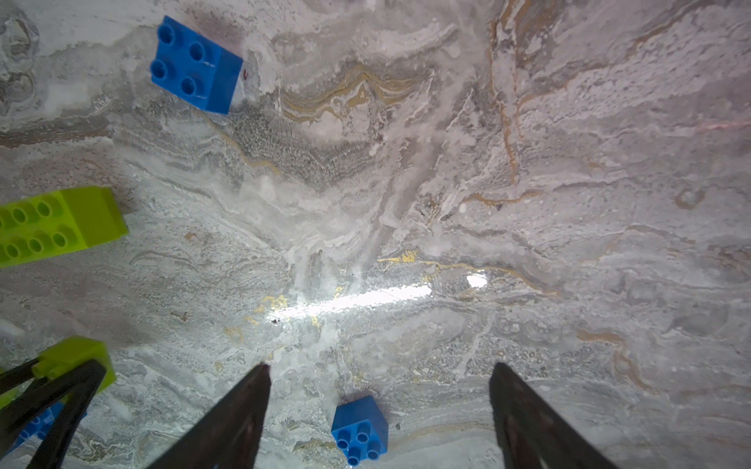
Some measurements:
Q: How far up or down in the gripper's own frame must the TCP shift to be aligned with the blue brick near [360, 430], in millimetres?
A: Shift 114 millimetres down.
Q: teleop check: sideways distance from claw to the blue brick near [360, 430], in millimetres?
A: Should be 12 millimetres left.
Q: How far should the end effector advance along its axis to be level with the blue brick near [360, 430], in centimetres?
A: Approx. 4.5 centimetres.
